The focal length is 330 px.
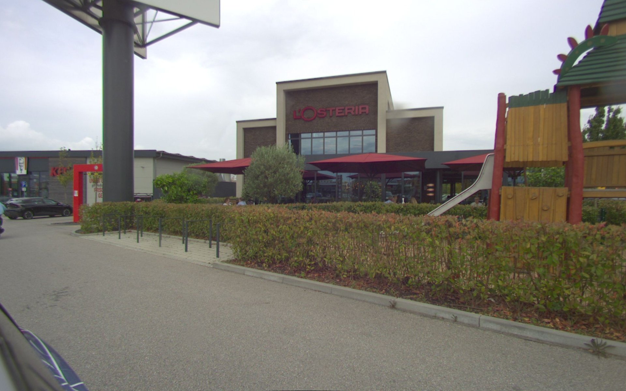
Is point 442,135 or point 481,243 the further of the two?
point 442,135

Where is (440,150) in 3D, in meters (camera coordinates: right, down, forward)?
(8.48, -2.74, 20.88)

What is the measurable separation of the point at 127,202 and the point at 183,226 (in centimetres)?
542

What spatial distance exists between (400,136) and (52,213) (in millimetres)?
26311

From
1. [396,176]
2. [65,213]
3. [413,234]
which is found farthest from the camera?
[65,213]

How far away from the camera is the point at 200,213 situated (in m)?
10.3

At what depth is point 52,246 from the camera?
388 inches

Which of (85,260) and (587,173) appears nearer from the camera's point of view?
(587,173)

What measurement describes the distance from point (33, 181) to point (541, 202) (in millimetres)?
47579

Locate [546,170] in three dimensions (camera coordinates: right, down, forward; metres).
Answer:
(7.53, -0.73, 10.28)

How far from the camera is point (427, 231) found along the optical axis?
165 inches

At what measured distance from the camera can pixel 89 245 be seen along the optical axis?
9994 millimetres

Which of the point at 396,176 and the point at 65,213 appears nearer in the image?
the point at 396,176

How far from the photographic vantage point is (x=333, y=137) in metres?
23.4

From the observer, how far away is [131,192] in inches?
573

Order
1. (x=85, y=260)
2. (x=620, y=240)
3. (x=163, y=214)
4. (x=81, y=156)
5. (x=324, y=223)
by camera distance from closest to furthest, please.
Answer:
(x=620, y=240) → (x=324, y=223) → (x=85, y=260) → (x=163, y=214) → (x=81, y=156)

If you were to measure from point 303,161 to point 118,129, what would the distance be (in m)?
9.38

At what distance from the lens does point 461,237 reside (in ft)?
12.9

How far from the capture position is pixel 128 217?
1357 centimetres

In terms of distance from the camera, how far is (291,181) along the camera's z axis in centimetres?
907

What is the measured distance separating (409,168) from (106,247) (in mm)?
12668

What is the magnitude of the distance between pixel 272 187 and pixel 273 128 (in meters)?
16.1

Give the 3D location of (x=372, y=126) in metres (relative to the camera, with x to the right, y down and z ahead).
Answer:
(4.44, -4.56, 22.40)
